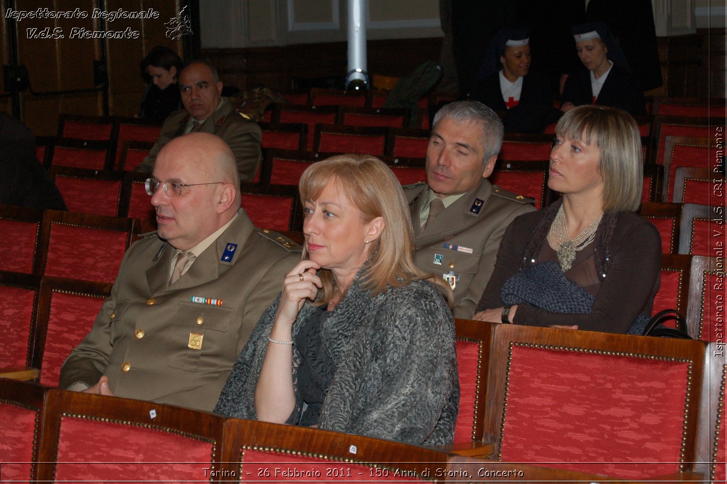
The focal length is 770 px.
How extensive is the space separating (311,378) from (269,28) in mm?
8418

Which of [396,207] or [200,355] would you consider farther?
[200,355]

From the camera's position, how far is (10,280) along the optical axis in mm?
2514

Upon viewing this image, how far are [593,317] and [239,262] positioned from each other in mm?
1046

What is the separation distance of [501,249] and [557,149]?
0.37m

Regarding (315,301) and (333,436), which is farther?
(315,301)

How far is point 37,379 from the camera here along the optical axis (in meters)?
2.46

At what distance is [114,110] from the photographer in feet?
28.9

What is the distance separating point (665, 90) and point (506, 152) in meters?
5.15

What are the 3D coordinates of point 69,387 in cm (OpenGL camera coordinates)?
(-86, -42, -225)

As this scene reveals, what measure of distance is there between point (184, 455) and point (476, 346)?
85 cm

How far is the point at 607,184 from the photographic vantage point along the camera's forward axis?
93.6 inches

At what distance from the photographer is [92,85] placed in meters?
8.55

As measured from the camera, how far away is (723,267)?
2246mm

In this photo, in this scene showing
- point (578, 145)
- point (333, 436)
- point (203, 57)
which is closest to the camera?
point (333, 436)

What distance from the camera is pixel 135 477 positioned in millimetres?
1444

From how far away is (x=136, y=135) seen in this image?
18.9ft

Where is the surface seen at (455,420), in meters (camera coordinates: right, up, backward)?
(0.22, -0.42, -1.81)

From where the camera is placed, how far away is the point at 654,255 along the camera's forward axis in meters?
2.25

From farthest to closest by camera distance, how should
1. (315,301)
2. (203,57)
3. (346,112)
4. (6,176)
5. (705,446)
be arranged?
(203,57)
(346,112)
(6,176)
(315,301)
(705,446)

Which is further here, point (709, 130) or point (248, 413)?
point (709, 130)

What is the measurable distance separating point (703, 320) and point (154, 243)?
1.72 m

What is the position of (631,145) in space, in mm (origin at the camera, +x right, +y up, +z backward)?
(826, 296, -2381)
